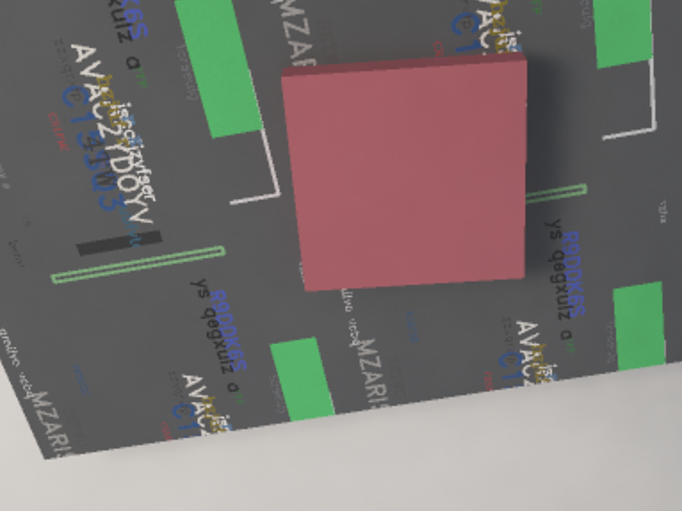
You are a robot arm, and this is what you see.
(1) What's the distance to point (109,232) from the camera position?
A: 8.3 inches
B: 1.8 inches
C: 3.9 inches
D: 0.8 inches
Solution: A
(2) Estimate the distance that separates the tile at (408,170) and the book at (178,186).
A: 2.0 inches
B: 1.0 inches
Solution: A
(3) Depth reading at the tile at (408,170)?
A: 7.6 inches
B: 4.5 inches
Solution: A
